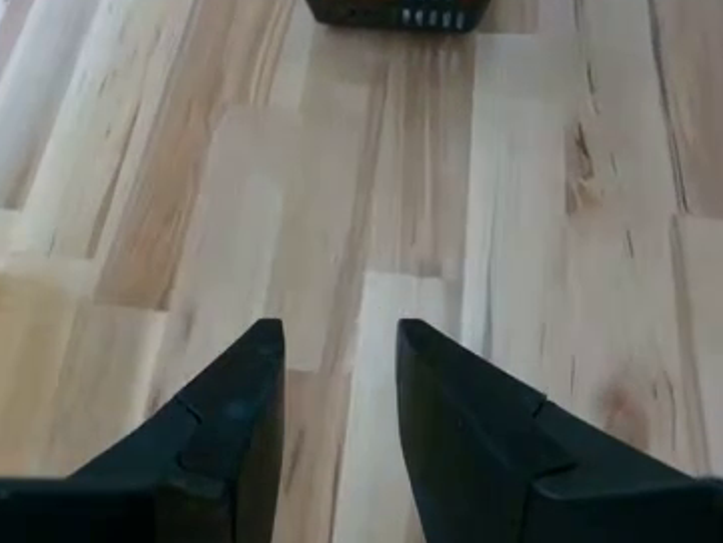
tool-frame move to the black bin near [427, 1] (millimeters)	right by 60, up by 57, forward by 250
